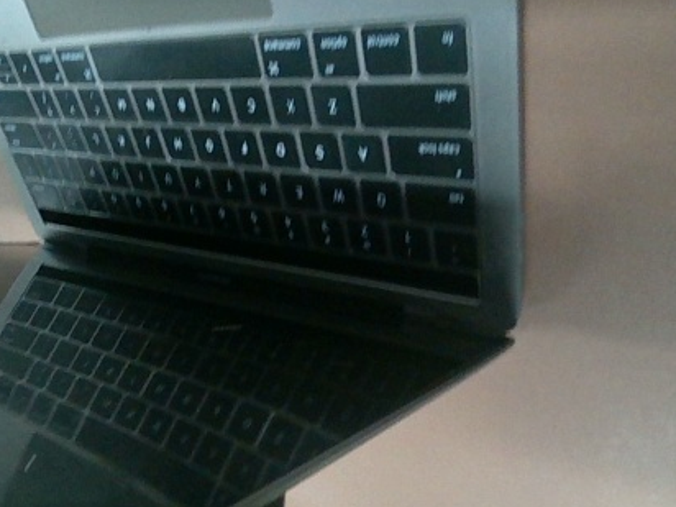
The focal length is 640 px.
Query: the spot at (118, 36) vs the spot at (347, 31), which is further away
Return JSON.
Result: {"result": "spot at (118, 36)"}
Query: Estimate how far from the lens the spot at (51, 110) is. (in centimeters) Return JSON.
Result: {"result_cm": 31.7}
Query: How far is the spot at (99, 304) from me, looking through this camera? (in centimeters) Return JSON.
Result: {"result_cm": 26.2}
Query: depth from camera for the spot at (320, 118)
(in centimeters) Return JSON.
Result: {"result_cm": 24.0}
